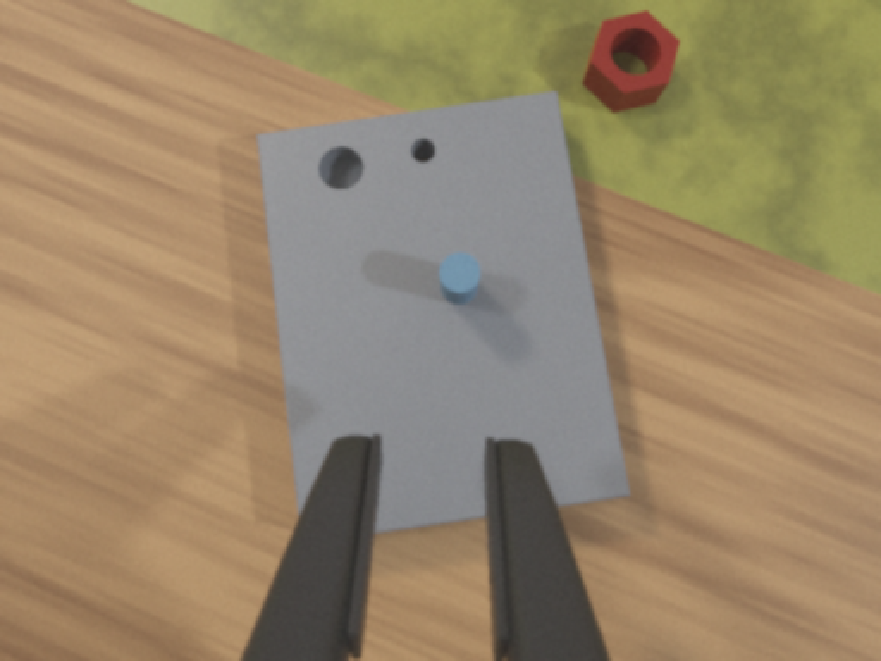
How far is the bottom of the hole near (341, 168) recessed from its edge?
0.7 centimetres
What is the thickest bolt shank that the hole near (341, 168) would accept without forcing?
1.1 centimetres
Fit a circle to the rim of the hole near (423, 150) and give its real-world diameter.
0.6 centimetres
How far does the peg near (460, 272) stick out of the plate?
1.4 centimetres
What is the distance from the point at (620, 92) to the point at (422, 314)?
7.1 centimetres
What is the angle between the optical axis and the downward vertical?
8 deg
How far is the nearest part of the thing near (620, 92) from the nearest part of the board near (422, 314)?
1.2 centimetres
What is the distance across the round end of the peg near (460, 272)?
0.8 centimetres
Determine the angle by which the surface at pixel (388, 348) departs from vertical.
90 deg
